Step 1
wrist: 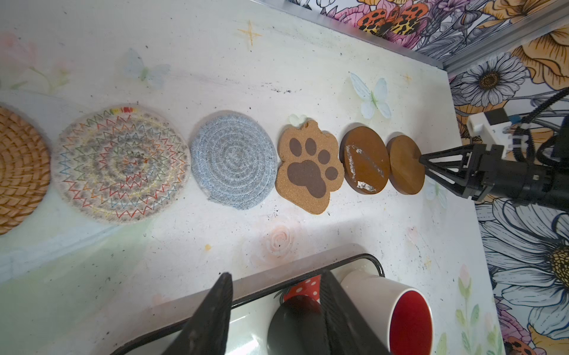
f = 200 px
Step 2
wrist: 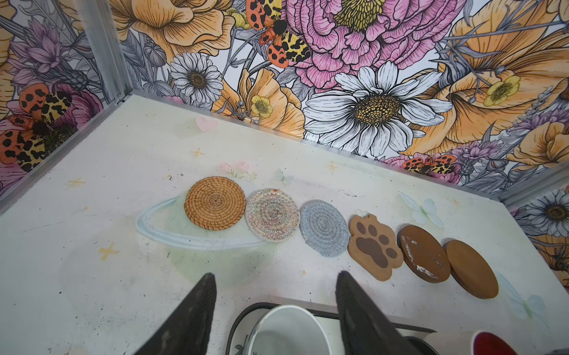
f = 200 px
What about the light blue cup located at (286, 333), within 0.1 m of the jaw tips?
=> nope
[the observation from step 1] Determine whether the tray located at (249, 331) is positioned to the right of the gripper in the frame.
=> nope
